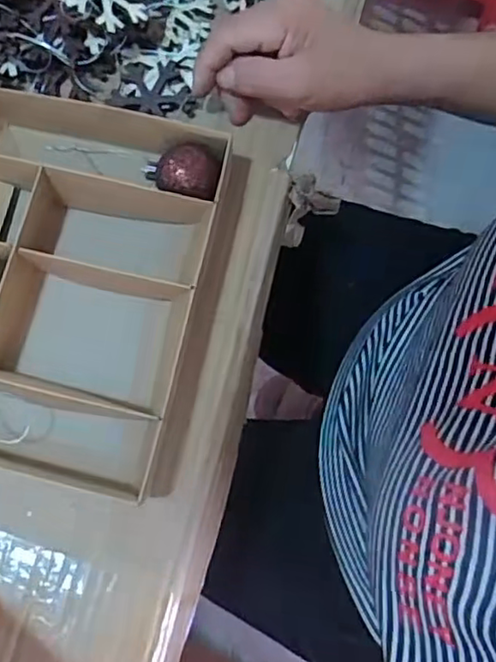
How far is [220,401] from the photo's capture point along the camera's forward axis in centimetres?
36.8

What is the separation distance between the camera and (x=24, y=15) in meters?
0.370

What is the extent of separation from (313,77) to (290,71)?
0.013m

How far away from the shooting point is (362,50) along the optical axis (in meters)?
0.350

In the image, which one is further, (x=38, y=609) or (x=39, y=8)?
(x=39, y=8)

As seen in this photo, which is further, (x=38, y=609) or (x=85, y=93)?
(x=85, y=93)

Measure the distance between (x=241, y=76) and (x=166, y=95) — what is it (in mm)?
59

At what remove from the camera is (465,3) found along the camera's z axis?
1.232 metres

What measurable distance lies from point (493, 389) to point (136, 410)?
0.183m

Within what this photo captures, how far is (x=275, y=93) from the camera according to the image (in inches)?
14.00

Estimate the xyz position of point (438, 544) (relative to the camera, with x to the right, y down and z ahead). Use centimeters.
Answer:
(7.6, 8.5, 26.6)

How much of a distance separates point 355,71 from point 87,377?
0.233m

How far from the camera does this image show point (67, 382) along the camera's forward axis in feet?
1.159

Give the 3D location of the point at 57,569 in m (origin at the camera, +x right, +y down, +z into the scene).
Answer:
(-0.104, 0.128, 0.339)

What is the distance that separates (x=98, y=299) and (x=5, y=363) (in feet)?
0.210

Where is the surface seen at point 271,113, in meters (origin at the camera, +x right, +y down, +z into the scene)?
(0.014, -0.141, 0.394)

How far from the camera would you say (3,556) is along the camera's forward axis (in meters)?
0.335

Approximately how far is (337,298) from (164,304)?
239 mm

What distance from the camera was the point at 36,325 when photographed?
1.169ft

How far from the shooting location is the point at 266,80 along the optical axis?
13.85 inches
